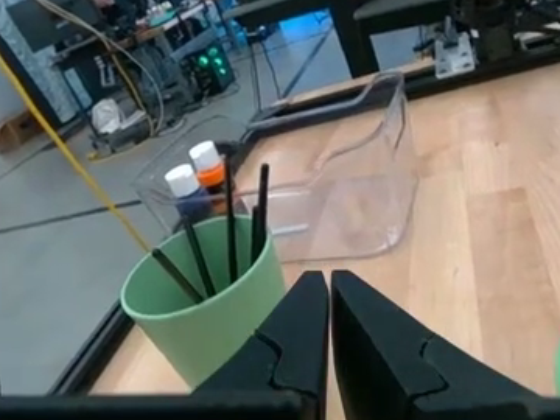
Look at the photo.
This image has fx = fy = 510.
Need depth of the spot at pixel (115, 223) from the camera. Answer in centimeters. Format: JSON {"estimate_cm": 305.7}
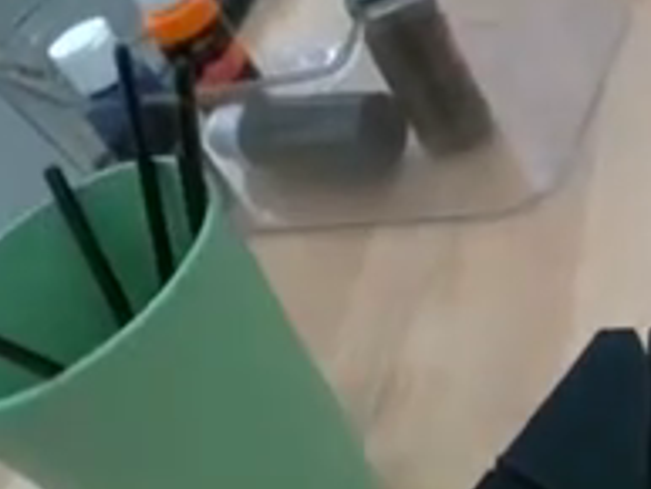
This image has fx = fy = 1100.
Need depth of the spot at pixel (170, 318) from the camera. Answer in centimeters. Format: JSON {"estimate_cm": 26.3}
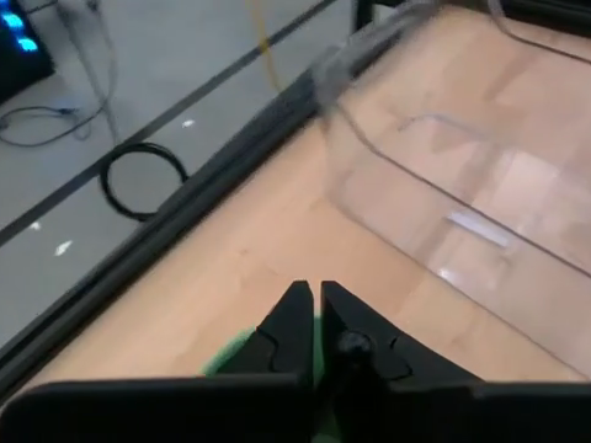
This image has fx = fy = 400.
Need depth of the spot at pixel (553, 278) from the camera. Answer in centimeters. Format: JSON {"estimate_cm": 26.9}
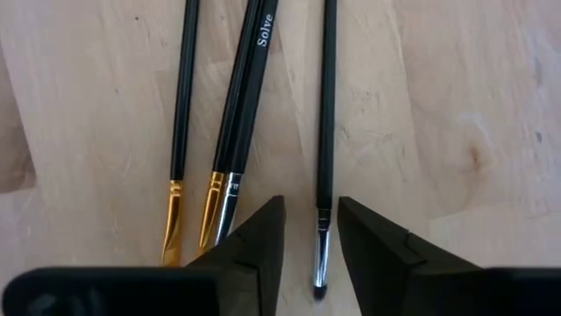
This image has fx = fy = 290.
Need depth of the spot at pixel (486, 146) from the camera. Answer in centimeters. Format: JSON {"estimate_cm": 12.0}
